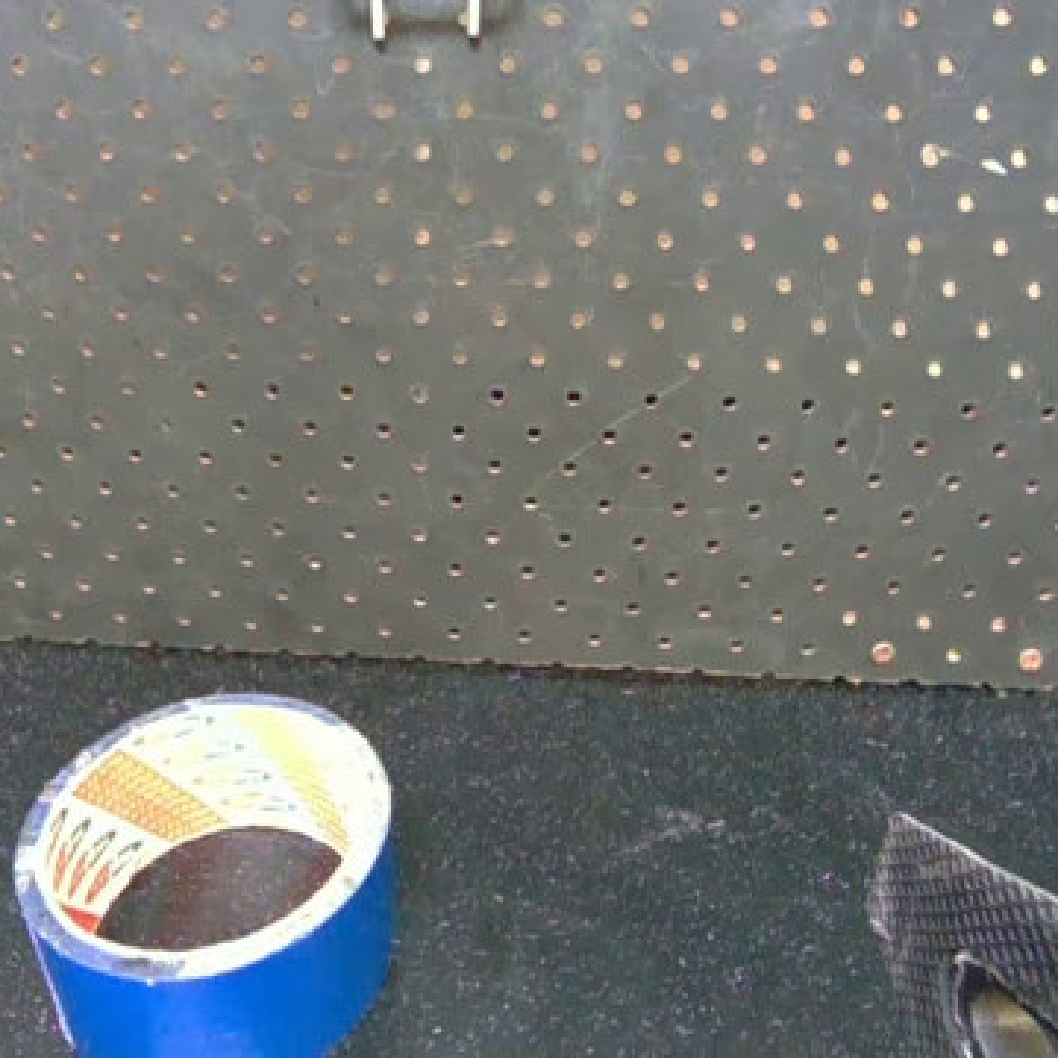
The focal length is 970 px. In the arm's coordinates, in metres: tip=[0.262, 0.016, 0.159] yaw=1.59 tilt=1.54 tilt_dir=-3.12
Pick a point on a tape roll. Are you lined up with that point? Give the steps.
Tape roll: at (204, 877)
Going straight down, the gripper lands: below the image
Offset right in the image: about -0.068 m
Offset up in the image: about 0.119 m
Image right, in the arm's axes = (cos(yaw), sin(yaw)) = (cos(1.59), sin(1.59)) = (-0.019, 1.000)
Image up, in the arm's axes = (-sin(yaw), cos(yaw)) = (-1.000, -0.019)
Move = offset right * image right + offset up * image up = -0.068 * (-0.019, 1.000) + 0.119 * (-1.000, -0.019) = (-0.118, -0.070) m
New position = tip + move = (0.262, 0.016) + (-0.118, -0.070) = (0.144, -0.054) m
Length of the move = sqrt((-0.118)^2 + (-0.070)^2) = 0.137 m
Lined up (within 0.02 m)? 0.137 >= 0.02, so no
